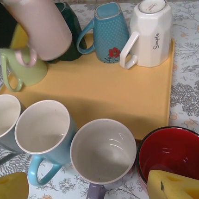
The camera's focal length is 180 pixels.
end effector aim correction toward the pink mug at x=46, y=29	left by 6.0 cm, then up by 6.9 cm
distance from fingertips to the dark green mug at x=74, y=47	37.4 cm
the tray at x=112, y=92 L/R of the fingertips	right
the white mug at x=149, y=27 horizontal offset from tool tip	right by 11.2 cm
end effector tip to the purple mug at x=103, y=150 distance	21.5 cm
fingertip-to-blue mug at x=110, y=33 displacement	right by 4.9 cm, then up by 6.1 cm, then forward by 31.7 cm
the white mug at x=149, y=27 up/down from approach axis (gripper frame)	up by 7.1 cm
